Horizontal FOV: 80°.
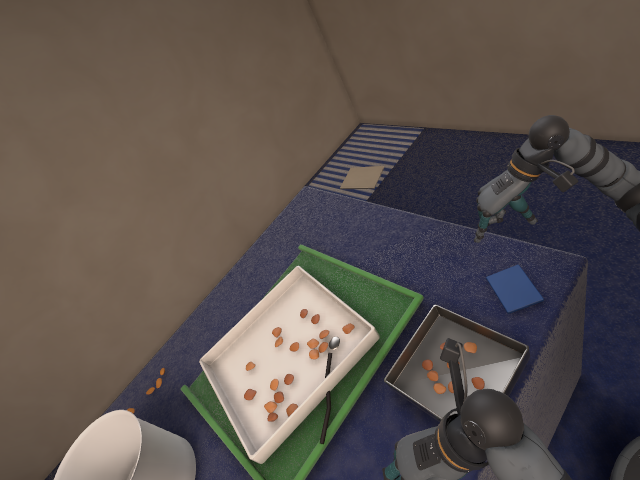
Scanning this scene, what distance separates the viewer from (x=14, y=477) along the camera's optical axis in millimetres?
2151

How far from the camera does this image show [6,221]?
5.995ft

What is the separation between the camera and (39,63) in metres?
1.758

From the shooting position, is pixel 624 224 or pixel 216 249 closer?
pixel 624 224

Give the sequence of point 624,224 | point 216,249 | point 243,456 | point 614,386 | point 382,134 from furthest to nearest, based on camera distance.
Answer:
point 382,134 → point 216,249 → point 624,224 → point 614,386 → point 243,456

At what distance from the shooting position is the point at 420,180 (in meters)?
2.508

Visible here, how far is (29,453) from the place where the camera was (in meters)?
2.172

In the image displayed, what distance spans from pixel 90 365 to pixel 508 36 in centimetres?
295.9

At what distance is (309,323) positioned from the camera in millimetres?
1169

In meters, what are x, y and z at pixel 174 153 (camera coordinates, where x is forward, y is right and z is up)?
(2.285, -0.866, 0.515)

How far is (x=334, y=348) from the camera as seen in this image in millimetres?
1056

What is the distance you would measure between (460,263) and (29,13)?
6.816 ft

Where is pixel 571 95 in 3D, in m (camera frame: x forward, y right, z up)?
(2.012, 1.318, 0.758)

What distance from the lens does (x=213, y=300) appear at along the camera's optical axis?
1478 millimetres

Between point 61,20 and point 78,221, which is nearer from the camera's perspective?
point 61,20

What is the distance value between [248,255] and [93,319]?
1.273 m

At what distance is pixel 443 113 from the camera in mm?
2643

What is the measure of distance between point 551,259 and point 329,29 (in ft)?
7.727

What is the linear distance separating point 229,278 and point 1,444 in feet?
5.701

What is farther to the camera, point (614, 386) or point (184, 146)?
point (184, 146)

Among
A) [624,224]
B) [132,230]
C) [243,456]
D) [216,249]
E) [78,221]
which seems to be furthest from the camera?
[216,249]

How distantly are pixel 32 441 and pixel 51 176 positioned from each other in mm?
1504

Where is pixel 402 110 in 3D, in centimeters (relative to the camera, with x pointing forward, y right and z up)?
(286.6, 61.6, 96.7)
